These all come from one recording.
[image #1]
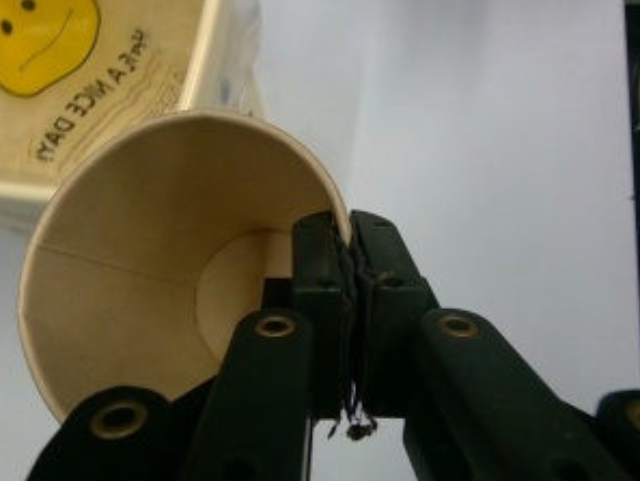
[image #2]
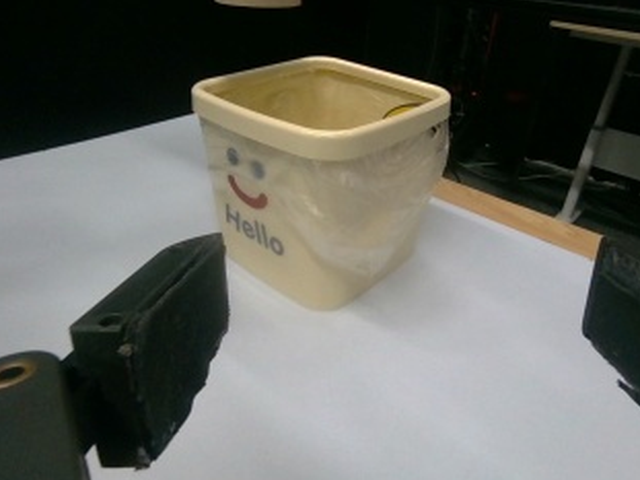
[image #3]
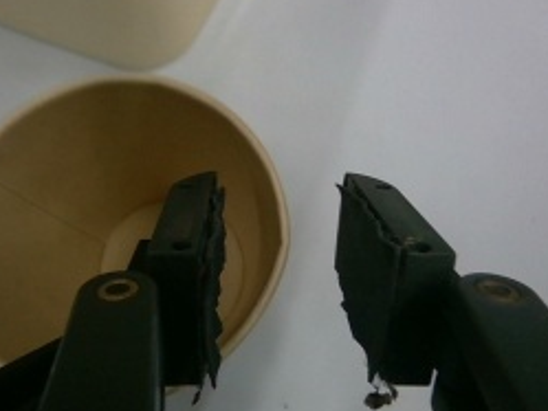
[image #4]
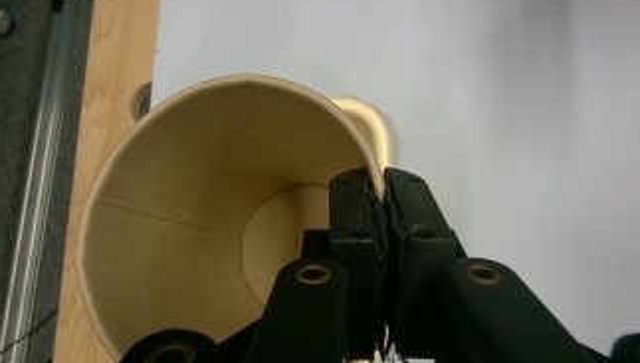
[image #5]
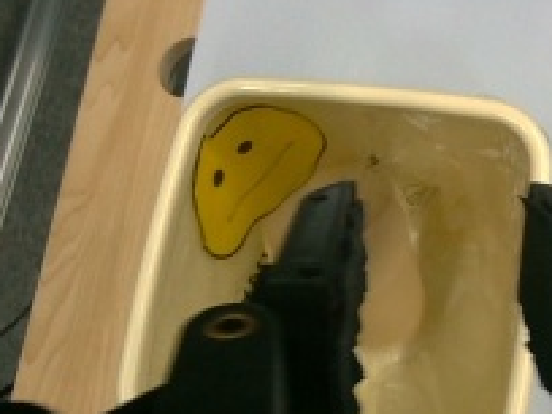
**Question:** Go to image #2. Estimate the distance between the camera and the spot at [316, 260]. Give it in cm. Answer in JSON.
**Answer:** {"estimate_cm": 32.9}

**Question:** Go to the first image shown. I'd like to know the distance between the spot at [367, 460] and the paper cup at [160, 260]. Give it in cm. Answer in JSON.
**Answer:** {"estimate_cm": 20.7}

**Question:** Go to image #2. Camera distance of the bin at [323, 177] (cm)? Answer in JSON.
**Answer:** {"estimate_cm": 28.5}

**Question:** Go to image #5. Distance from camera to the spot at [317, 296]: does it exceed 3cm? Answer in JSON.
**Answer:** {"estimate": true}

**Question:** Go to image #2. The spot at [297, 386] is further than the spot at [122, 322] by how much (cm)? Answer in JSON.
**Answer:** {"estimate_cm": 23.2}

